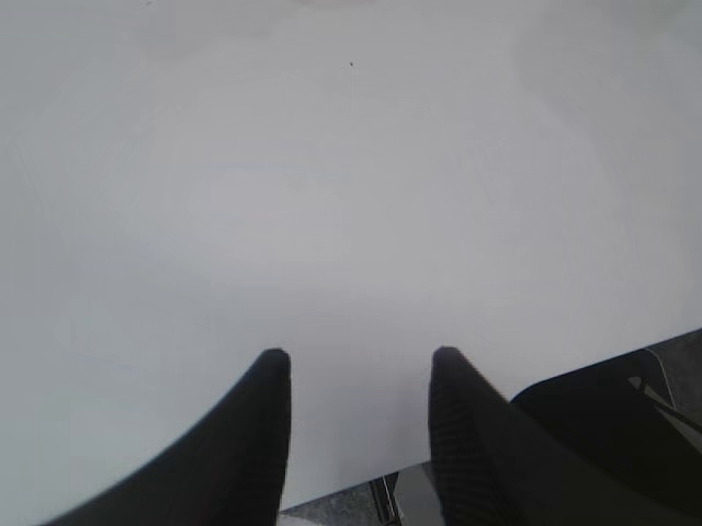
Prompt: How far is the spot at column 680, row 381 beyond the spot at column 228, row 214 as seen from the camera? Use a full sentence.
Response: The spot at column 680, row 381 sits deeper in the scene than the spot at column 228, row 214, by 83 centimetres.

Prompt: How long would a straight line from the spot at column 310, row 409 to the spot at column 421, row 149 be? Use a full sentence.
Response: In the real scene, the spot at column 310, row 409 and the spot at column 421, row 149 are separated by 17 centimetres, point to point.

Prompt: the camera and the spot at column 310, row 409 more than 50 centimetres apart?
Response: no

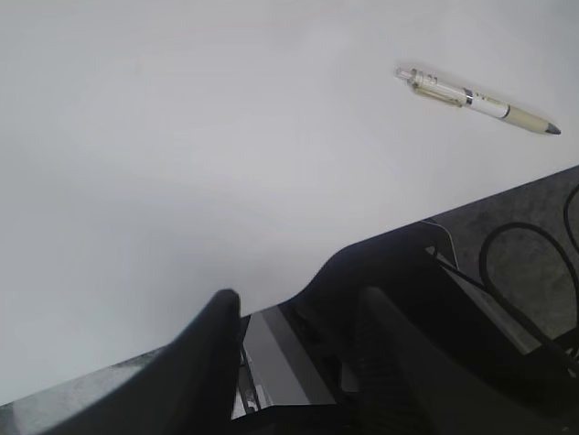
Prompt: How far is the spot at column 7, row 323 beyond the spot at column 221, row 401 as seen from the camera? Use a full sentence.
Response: The spot at column 7, row 323 sits deeper in the scene than the spot at column 221, row 401, by 20 centimetres.

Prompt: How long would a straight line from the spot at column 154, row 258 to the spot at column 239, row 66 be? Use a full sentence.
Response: In the real scene, the spot at column 154, row 258 and the spot at column 239, row 66 are separated by 15 centimetres, point to point.

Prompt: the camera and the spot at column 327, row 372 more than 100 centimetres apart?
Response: no

